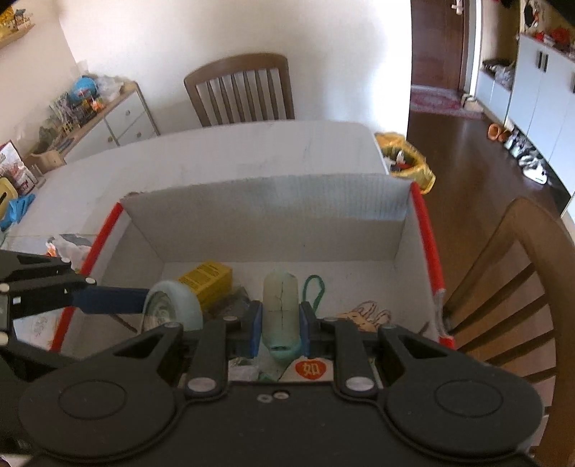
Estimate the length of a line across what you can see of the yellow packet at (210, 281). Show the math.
True size ≈ 4.1 cm
Edges: (198, 266), (224, 299)
Apparent size = √((224 - 198)² + (299 - 266)²) = 42 px
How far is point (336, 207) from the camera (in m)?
0.218
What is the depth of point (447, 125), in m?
1.741
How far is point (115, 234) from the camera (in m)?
0.229
